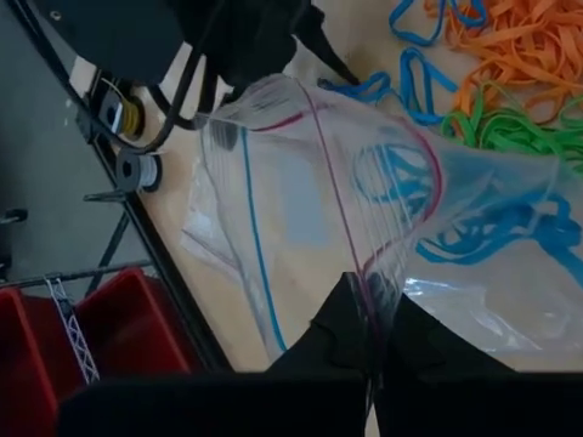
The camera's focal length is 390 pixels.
[request] Could you work out the distance between the surface at column 528, row 261 and the surface at column 38, row 359? (in millimeters) Format: JSON
[reply] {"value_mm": 1178}
[request] Which one's nearer, the surface at column 366, row 21 or the surface at column 109, row 153? Format: JSON
[reply] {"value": "surface at column 366, row 21"}
[request] Check: the surface at column 38, row 359 nearer than 2000 millimeters to camera? Format: JSON
[reply] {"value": true}
